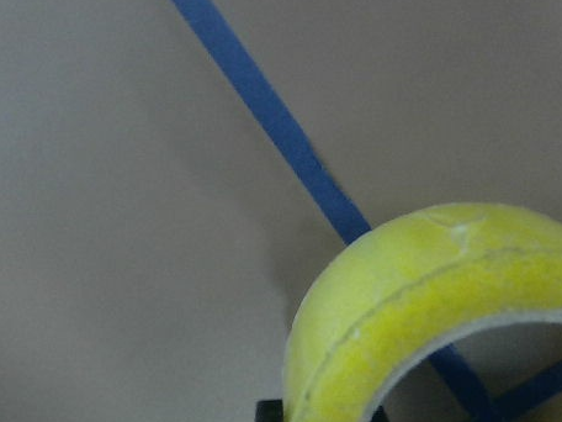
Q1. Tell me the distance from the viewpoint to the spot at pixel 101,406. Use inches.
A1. 8.2

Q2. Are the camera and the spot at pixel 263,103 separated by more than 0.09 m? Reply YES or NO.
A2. YES.

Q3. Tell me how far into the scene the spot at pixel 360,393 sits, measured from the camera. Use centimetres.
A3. 13.1

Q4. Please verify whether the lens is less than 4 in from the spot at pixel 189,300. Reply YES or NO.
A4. NO.

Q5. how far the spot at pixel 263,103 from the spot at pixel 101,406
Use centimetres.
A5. 12.4

